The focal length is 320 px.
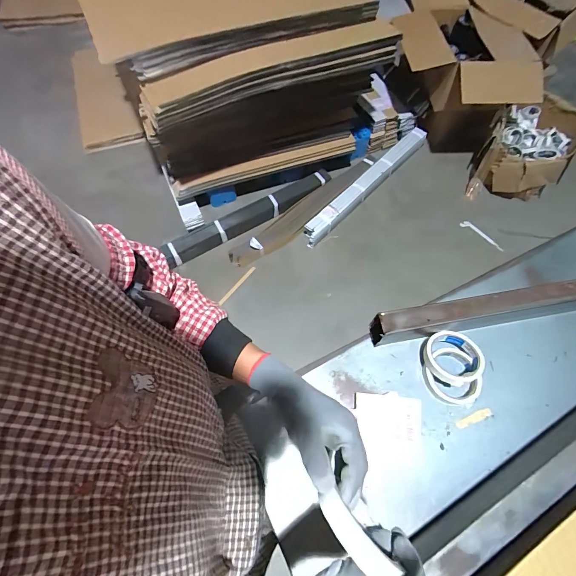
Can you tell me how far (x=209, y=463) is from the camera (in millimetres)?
285

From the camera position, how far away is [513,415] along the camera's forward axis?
0.546m

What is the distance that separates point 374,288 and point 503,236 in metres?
0.855

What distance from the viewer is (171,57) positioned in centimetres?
111.3

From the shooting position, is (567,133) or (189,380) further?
(567,133)

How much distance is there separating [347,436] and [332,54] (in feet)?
4.676

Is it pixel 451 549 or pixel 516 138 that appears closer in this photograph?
pixel 451 549

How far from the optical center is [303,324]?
154.8cm

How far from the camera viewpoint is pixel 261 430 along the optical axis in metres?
0.546

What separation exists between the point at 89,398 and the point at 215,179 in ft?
5.357

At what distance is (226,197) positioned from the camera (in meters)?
1.736

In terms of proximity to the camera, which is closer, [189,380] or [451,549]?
[189,380]

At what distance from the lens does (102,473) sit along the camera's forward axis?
0.189 meters

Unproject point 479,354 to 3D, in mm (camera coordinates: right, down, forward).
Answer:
(326, 114, 552)

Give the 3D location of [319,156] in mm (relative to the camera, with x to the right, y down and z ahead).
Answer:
(168, -707, 1742)

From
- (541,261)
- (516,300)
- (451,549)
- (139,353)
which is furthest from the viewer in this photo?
(541,261)

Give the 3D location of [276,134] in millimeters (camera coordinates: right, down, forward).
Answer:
(-59, -801, 1683)

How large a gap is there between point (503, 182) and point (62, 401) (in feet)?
6.751

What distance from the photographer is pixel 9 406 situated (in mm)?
154

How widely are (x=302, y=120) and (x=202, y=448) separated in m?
1.729

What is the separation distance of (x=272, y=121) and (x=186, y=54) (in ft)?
1.789

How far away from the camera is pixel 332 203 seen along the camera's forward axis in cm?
168.2

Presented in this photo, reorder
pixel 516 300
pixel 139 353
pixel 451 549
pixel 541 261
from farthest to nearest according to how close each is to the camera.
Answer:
pixel 541 261
pixel 516 300
pixel 451 549
pixel 139 353
